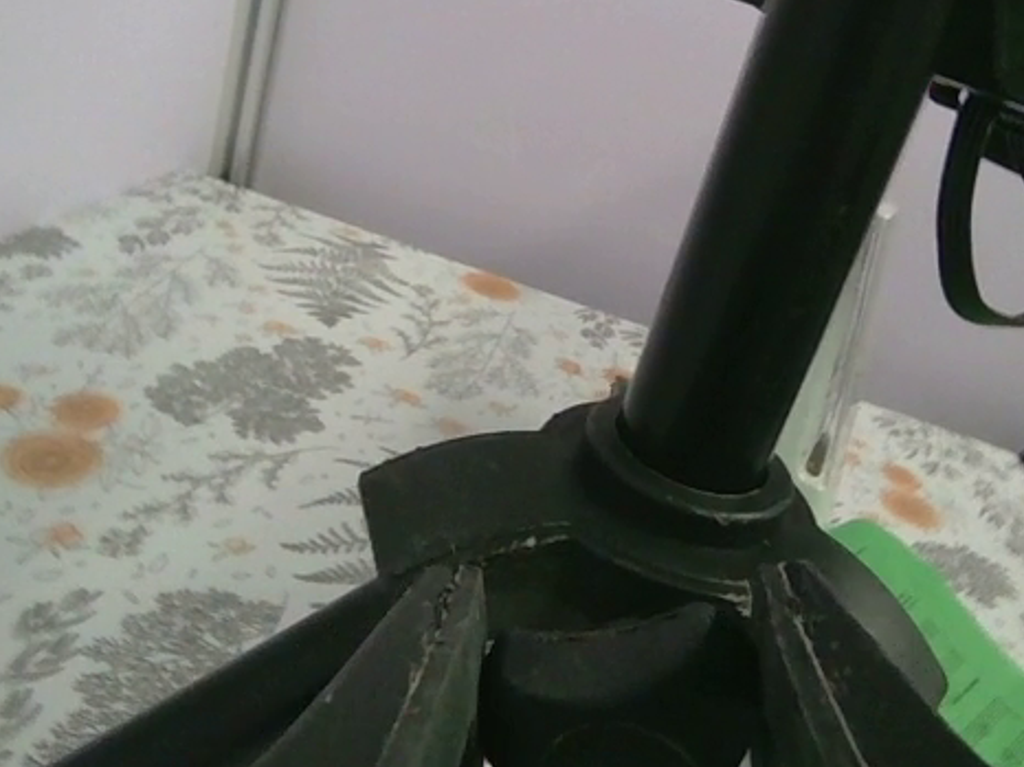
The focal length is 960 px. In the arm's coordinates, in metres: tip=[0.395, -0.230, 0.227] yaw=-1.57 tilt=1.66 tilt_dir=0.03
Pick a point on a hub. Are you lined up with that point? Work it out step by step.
Hub: at (548, 508)
Going straight down, the gripper lands at: (619, 618)
Offset right in the picture ≈ -0.009 m
Offset up in the picture ≈ 0.010 m
Picture right, in the arm's axes = (cos(yaw), sin(yaw)) = (cos(-1.57), sin(-1.57)) = (0.001, -1.000)
Picture up, in the arm's axes = (-sin(yaw), cos(yaw)) = (1.000, 0.001)
Move = offset right · picture right + offset up · picture up = -0.009 · (0.001, -1.000) + 0.010 · (1.000, 0.001) = (0.010, 0.009) m
New position = tip + move = (0.395, -0.230) + (0.010, 0.009) = (0.405, -0.221) m
Distance to move = √(0.010² + 0.009²) = 0.013 m
Lined up (within 0.02 m)? 0.013 < 0.02, so yes
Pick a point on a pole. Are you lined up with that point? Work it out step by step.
Pole: at (768, 256)
Going straight down, the gripper lands at: (619, 618)
Offset right in the picture ≈ 0.006 m
Offset up in the picture ≈ 0.016 m
Picture right, in the arm's axes = (cos(yaw), sin(yaw)) = (cos(-1.57), sin(-1.57)) = (0.001, -1.000)
Picture up, in the arm's axes = (-sin(yaw), cos(yaw)) = (1.000, 0.001)
Move = offset right · picture right + offset up · picture up = 0.006 · (0.001, -1.000) + 0.016 · (1.000, 0.001) = (0.016, -0.006) m
New position = tip + move = (0.395, -0.230) + (0.016, -0.006) = (0.411, -0.236) m
Distance to move = √(0.016² + (-0.006)²) = 0.017 m
Lined up (within 0.02 m)? 0.017 < 0.02, so yes
